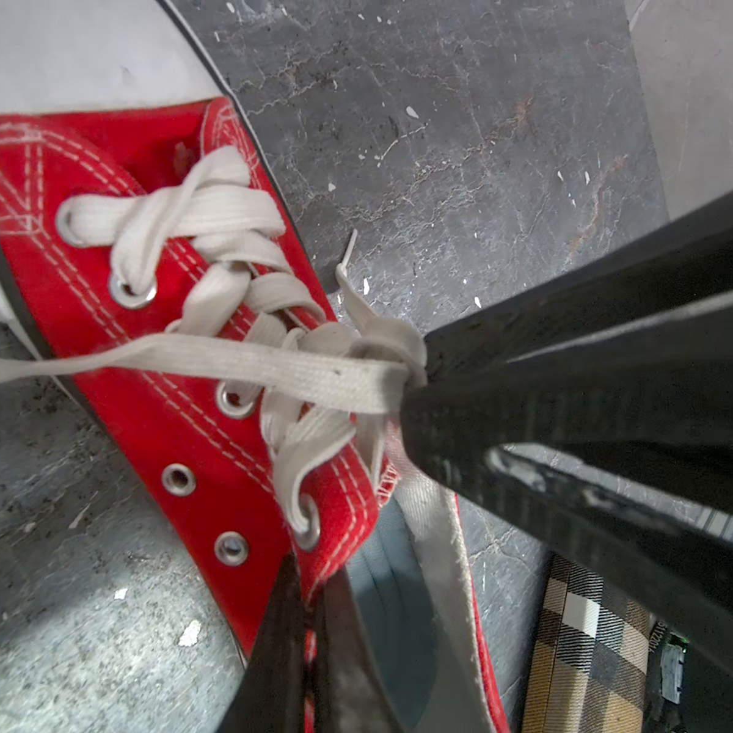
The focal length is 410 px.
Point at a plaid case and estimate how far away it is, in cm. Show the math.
Location: (588, 670)
Endpoints: (535, 642), (647, 657)
Size in pixels = sqrt((647 - 535)^2 + (657 - 642)^2) = 113 px
True size ≈ 6.0 cm
Distance from the camera = focal length * true size / size in pixels = 410 * 6.0 / 113 = 21.8 cm
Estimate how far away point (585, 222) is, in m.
0.326
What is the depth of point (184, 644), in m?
0.133
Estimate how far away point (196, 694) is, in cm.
13.3
